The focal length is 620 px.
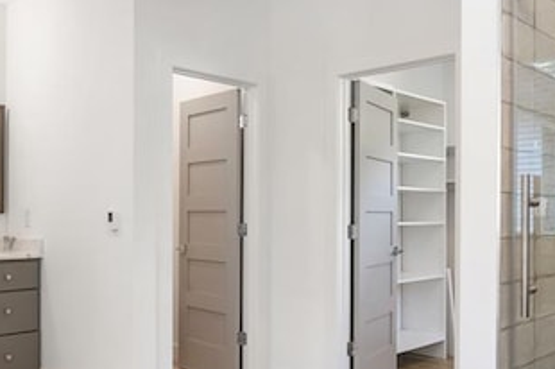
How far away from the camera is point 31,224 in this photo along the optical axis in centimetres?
425

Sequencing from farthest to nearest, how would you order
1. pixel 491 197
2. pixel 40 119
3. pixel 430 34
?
1. pixel 40 119
2. pixel 430 34
3. pixel 491 197

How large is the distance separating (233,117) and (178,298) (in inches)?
58.3

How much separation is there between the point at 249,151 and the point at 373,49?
1.06 meters

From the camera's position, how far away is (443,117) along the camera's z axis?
5.22m

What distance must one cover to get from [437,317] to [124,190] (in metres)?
2.98

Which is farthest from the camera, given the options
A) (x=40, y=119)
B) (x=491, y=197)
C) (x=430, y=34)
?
(x=40, y=119)

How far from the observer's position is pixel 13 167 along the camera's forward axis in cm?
443

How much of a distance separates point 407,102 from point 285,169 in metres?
1.52

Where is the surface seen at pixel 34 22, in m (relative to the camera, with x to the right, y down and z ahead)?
(-1.70, -1.13, 4.28)

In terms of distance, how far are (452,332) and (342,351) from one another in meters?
1.57

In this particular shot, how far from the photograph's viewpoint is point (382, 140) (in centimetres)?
430

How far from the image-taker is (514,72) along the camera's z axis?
2.22m

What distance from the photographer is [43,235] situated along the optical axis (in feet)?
13.6

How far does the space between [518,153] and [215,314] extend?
266cm

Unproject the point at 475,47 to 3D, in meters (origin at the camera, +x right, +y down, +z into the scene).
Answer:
(0.68, -0.47, 2.18)

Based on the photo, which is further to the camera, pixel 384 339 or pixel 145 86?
pixel 384 339

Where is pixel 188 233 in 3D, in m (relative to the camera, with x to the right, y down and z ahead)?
(-0.66, 0.37, 4.57)

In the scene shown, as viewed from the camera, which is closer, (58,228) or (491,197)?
(491,197)

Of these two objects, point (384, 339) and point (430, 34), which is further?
point (384, 339)

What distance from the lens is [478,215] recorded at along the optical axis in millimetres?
2151

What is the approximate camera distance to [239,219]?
165 inches

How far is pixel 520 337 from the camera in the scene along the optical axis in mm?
2220
